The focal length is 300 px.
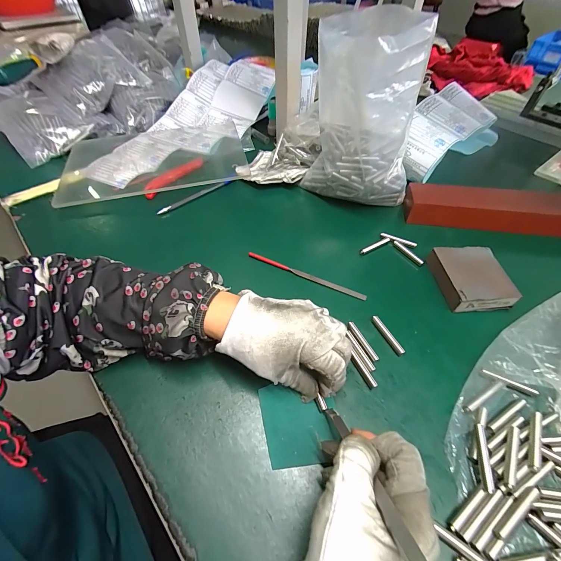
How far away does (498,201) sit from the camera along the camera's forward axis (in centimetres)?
41.7

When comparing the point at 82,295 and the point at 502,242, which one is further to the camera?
the point at 502,242

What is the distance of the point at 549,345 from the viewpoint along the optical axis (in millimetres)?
309

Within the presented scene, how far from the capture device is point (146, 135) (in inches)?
22.78

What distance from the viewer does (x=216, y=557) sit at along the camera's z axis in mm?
207

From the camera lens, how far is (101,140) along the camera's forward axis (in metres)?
0.589

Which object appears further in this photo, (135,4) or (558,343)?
(135,4)

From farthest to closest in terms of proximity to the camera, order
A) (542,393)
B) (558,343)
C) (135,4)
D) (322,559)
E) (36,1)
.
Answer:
(135,4), (36,1), (558,343), (542,393), (322,559)

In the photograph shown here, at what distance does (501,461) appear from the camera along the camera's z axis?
0.794ft

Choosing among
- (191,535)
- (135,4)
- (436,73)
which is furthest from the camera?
(135,4)

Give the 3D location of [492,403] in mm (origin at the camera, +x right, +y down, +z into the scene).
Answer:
(194, 112, 272)

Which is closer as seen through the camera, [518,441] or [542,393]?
[518,441]

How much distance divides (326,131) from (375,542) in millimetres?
435

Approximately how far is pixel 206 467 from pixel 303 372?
10.9 cm

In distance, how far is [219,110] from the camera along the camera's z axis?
0.628 m

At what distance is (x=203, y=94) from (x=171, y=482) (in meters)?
0.682

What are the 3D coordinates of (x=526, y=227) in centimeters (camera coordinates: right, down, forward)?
(35.2, -7.5, 42.6)

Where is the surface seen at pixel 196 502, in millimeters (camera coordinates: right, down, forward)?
(-64, 168, 225)

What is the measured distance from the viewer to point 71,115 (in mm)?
578

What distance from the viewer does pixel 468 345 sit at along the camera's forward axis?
1.016 ft

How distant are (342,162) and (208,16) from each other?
5.011 feet

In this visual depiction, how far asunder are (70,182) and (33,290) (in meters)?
0.319

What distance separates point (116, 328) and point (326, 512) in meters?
0.216
